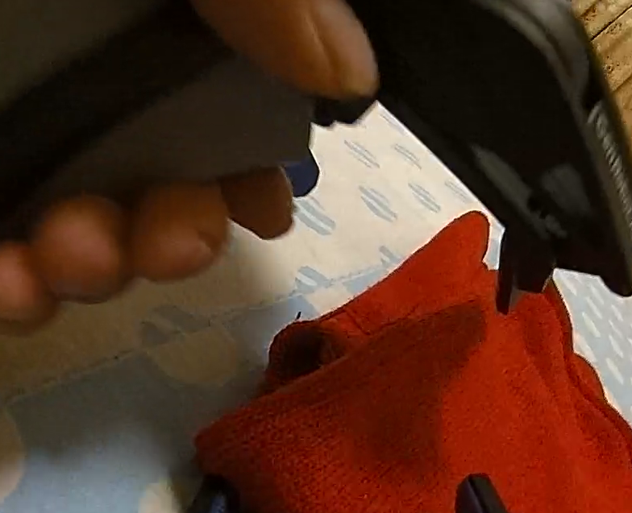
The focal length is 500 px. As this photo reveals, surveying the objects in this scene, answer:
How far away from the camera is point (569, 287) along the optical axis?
469 millimetres

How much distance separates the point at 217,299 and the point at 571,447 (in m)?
0.19

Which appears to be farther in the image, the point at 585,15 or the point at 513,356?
the point at 585,15

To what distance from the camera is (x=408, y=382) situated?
0.465 ft

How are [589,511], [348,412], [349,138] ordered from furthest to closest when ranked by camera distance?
1. [349,138]
2. [589,511]
3. [348,412]

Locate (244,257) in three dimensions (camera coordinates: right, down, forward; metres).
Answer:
(-0.026, 0.000, 0.183)

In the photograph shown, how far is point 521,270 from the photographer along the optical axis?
0.479 ft

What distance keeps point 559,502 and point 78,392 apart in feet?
0.64

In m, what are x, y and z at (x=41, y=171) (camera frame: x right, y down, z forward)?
(-0.042, -0.015, 0.069)

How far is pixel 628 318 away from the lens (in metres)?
0.61

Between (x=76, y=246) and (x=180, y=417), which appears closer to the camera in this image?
(x=76, y=246)

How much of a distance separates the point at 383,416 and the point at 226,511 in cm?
5.1

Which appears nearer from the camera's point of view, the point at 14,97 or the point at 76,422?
the point at 14,97

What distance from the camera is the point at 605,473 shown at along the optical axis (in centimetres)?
23.4

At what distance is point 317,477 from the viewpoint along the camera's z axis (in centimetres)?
10.8

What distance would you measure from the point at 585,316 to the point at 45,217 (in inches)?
19.30

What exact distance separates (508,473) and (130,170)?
0.17 m

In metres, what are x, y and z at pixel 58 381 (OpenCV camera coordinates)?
(-0.062, 0.027, 0.105)

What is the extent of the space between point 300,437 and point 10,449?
67mm

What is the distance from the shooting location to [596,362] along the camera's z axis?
0.37m

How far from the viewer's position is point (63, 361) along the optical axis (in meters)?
0.11

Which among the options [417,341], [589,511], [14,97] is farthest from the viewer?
[589,511]

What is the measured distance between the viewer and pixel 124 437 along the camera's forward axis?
0.10 m
